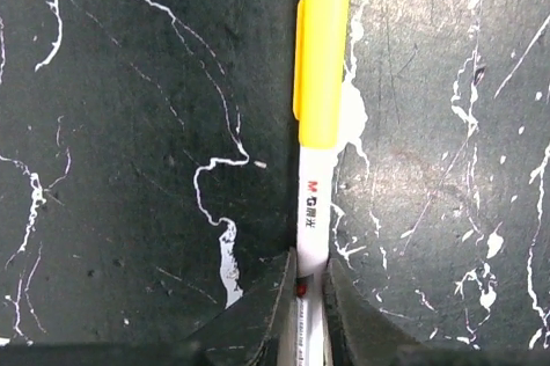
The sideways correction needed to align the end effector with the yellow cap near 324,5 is 0.4 cm right.
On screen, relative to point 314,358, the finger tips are higher.
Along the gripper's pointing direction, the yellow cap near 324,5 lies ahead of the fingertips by 2.9 cm.
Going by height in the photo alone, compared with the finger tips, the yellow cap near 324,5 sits higher.
